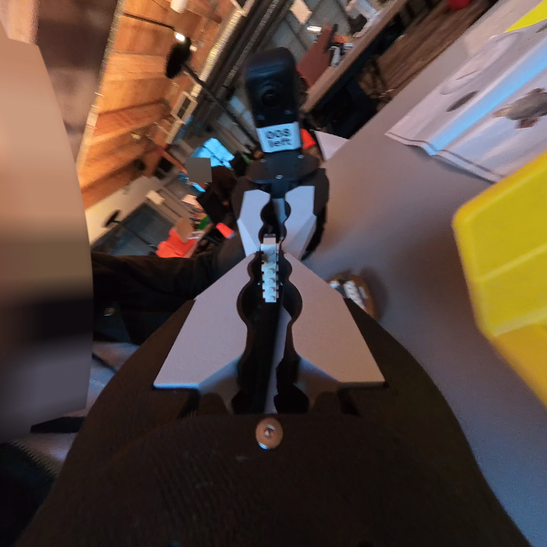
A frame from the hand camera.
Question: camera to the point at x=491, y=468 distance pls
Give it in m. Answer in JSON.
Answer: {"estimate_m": 0.10}

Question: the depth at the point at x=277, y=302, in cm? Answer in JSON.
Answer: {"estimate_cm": 33}

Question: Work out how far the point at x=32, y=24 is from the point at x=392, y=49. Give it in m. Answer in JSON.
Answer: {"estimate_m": 5.02}

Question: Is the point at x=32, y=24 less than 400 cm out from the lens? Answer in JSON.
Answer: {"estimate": true}

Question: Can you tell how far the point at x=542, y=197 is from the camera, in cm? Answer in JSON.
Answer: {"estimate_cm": 6}

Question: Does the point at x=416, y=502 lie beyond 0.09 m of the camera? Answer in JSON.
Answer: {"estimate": false}

